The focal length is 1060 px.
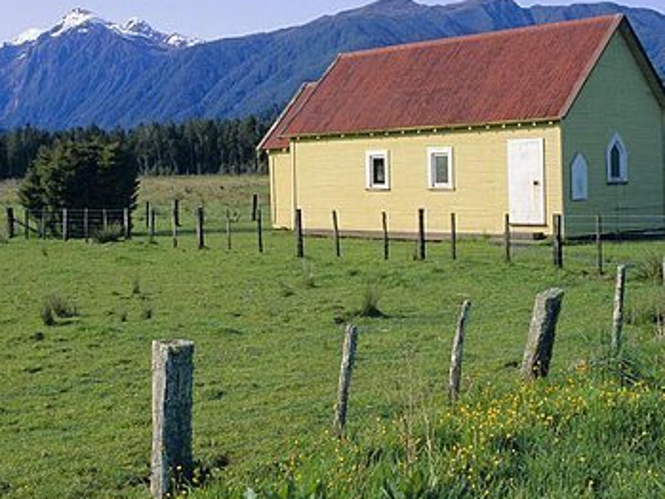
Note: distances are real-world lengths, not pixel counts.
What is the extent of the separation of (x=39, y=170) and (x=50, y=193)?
1.43 m

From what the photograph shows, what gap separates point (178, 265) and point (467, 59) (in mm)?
13964

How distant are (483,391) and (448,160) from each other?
24.7 metres

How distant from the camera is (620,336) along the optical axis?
11.5m

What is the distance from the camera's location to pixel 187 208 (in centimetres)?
6091

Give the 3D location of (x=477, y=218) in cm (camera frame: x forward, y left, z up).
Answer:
(3306, -448, 98)

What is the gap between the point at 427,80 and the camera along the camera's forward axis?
3672 centimetres

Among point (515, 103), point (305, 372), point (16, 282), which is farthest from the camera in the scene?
point (515, 103)

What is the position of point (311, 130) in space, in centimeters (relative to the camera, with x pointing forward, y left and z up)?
(3837, 76, 432)

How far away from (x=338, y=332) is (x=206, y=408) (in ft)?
17.2

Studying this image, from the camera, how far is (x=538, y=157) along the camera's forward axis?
103ft

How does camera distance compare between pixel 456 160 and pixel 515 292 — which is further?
pixel 456 160

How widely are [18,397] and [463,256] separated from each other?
16.6 meters

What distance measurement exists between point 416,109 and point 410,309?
57.3 ft

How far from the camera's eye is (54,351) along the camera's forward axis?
1574 cm

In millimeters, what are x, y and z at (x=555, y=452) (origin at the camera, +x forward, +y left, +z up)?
(7105, -1474, -1343)

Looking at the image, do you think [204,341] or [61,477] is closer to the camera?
[61,477]

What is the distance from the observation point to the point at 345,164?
3741 cm

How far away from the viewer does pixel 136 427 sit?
1098cm

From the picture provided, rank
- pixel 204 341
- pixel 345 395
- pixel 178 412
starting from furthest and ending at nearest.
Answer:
1. pixel 204 341
2. pixel 345 395
3. pixel 178 412

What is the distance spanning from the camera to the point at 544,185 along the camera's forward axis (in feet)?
103

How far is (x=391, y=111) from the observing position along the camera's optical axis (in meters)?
36.2

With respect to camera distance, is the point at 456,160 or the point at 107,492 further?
the point at 456,160
